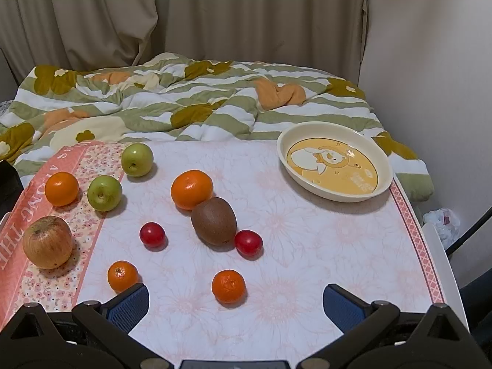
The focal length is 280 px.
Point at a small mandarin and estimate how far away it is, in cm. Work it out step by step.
Pixel: (229, 286)
Endpoints: (223, 271), (233, 303)
Size in the image = √((233 − 223)² + (303 − 271)²) = 34 px
Actual size ≈ 3.6 cm
Distance = focal length × actual size ÷ size in the image = 280 × 3.6 ÷ 34 = 29.6 cm
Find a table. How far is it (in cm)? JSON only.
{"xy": [358, 252], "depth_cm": 33.9}
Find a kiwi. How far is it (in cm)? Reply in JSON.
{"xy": [214, 220], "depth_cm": 32.8}
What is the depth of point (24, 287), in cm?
29.5
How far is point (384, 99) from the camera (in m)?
1.065
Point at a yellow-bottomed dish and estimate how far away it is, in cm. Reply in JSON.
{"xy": [335, 163], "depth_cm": 44.8}
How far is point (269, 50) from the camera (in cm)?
132.9
